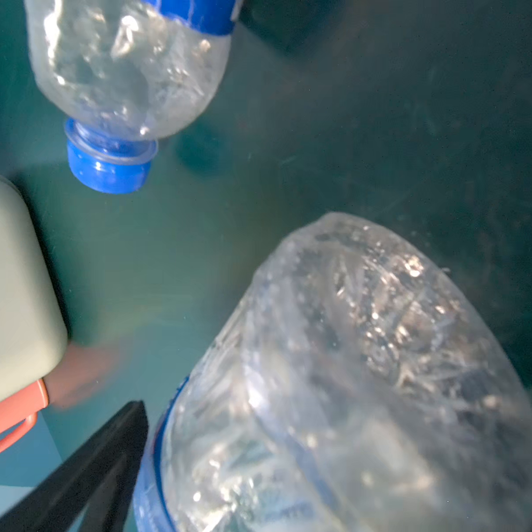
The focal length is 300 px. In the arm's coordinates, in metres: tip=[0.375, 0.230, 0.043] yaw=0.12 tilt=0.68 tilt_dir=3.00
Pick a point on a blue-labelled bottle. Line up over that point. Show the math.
Blue-labelled bottle: pixel (129, 61)
Going straight down, the gripper lands at: (321, 360)
Offset right in the image ≈ -0.042 m
Offset up in the image ≈ 0.097 m
Image right, in the arm's axes = (cos(yaw), sin(yaw)) = (cos(0.12), sin(0.12)) = (0.993, 0.120)
Image up, in the arm's axes = (-sin(yaw), cos(yaw)) = (-0.120, 0.993)
Move = offset right × image right + offset up × image up = -0.042 × (0.993, 0.120) + 0.097 × (-0.120, 0.993) = (-0.053, 0.091) m
New position = tip + move = (0.375, 0.230) + (-0.053, 0.091) = (0.322, 0.321) m
Distance to move = √((-0.053)² + 0.091²) = 0.105 m
Lined up before moving (within 0.02 m)? 0.105 ≥ 0.02, so no
